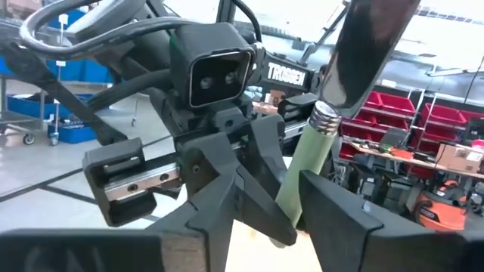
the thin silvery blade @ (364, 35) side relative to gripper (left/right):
right
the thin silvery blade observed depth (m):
0.075
